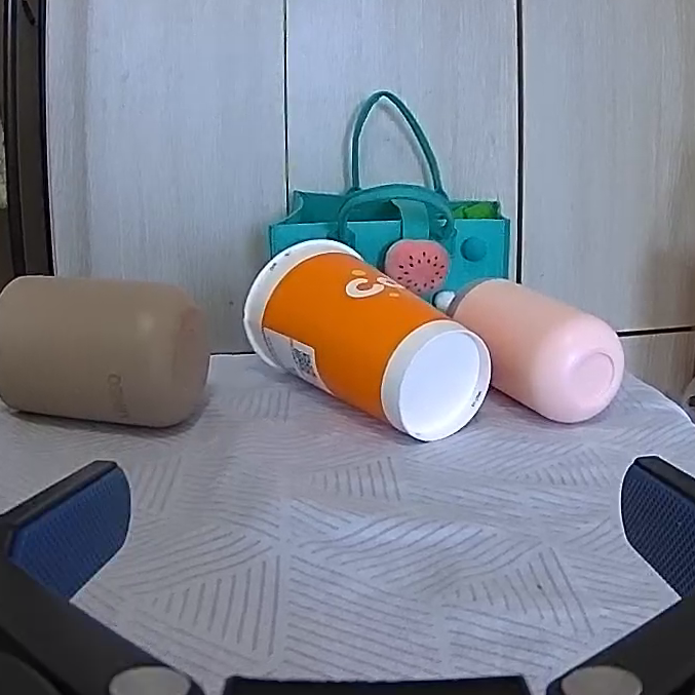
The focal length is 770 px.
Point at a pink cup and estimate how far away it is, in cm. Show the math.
Pixel: (544, 349)
Edge pixels: (501, 392), (548, 297)
Span in the image = sqrt((548 - 501)^2 + (392 - 297)^2) = 106 px
True span: about 5.7 cm
Depth = focal length * true span / span in the image = 770 * 5.7 / 106 = 41.4 cm
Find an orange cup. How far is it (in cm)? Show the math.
Pixel: (364, 349)
Edge pixels: (333, 395), (405, 288)
Span in the image = sqrt((405 - 333)^2 + (395 - 288)^2) = 129 px
True span: about 6.7 cm
Depth = focal length * true span / span in the image = 770 * 6.7 / 129 = 40.0 cm
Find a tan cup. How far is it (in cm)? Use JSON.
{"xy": [103, 349], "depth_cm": 35.9}
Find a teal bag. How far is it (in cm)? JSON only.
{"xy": [390, 226], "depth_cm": 91.2}
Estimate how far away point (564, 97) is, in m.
1.12
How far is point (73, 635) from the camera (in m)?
0.06
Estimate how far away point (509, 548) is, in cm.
27.0
